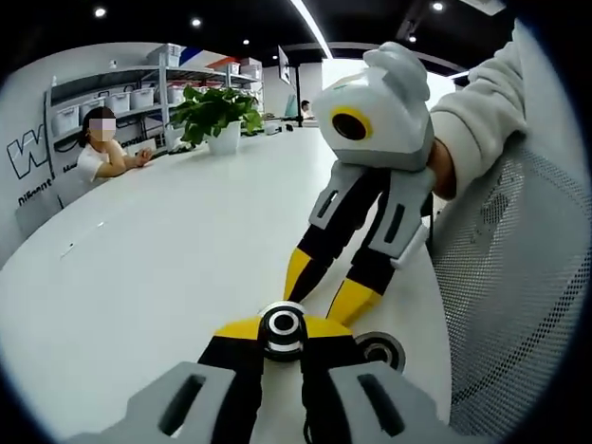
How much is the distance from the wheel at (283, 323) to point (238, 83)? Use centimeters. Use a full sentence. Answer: The distance separating the wheel at (283, 323) and point (238, 83) is roughly 491.3 cm.
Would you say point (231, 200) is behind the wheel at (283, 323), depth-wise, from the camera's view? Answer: yes
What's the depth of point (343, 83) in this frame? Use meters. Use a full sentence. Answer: The estimated depth of point (343, 83) from the camera is 0.097 m.
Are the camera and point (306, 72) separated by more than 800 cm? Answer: no
